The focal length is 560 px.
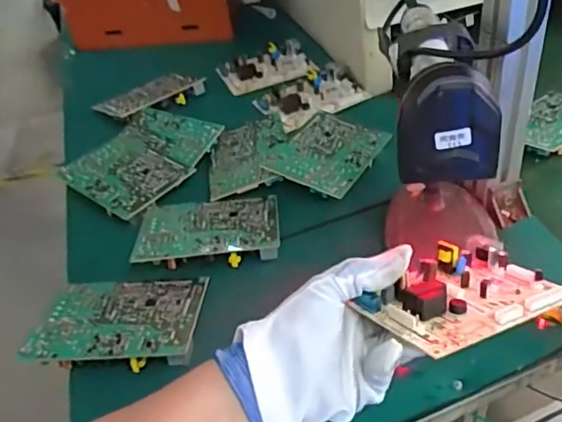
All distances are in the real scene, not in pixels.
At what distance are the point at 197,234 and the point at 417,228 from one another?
0.707ft

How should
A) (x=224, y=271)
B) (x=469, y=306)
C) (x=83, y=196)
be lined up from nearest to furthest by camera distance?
1. (x=469, y=306)
2. (x=224, y=271)
3. (x=83, y=196)

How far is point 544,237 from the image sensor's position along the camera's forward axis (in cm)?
52.1

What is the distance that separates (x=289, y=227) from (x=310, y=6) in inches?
20.41

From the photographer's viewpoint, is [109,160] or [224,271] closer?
[224,271]

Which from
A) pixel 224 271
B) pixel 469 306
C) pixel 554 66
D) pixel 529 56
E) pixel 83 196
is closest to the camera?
pixel 469 306

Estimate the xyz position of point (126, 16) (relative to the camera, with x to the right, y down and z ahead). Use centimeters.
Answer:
(-26.3, -33.2, 95.3)

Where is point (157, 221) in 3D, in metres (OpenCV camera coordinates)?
(-0.126, 0.009, 0.593)

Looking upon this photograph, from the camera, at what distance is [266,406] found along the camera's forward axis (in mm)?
347

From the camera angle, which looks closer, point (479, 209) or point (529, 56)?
point (529, 56)

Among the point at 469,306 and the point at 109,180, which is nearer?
the point at 469,306

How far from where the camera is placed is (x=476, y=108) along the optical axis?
376 millimetres

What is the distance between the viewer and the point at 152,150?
689mm

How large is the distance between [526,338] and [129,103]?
581mm

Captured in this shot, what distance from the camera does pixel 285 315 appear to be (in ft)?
1.191

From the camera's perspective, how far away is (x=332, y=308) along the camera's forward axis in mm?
369

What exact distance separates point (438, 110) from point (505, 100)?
0.144m

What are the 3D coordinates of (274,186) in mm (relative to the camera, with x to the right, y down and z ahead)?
(-7, -28, 622)

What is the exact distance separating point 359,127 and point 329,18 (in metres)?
0.333

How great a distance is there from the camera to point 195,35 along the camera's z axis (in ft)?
3.101

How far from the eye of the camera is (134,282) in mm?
551

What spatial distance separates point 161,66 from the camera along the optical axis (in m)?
1.001

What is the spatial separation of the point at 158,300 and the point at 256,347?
19.5 centimetres
